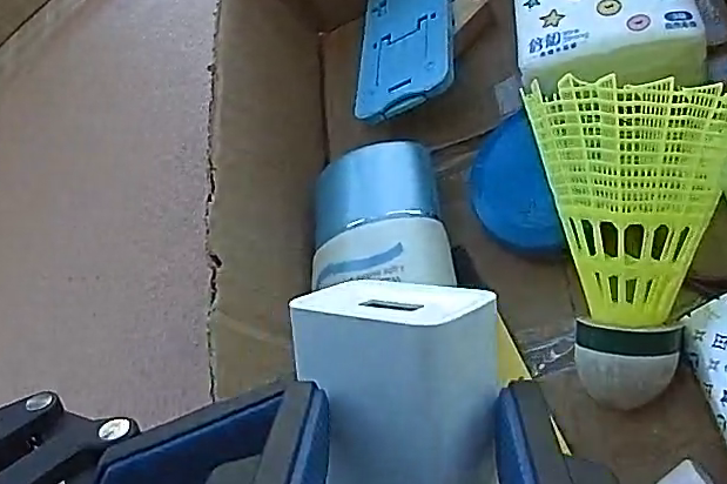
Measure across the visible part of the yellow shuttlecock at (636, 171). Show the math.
Real span: about 6.0 cm
Opposite edges: (630, 327), (640, 85)
Apparent span = sqrt((640 - 630)^2 + (327 - 85)^2) = 242 px
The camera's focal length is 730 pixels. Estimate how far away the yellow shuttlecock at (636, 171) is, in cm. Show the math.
Distance = focal length * real span / apparent span = 730 * 6.0 / 242 = 18.1 cm
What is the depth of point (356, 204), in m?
0.221
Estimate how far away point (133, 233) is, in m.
0.324
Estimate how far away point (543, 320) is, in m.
0.208
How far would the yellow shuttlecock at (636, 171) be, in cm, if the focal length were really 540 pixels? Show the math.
Distance = focal length * real span / apparent span = 540 * 6.0 / 242 = 13.4 cm
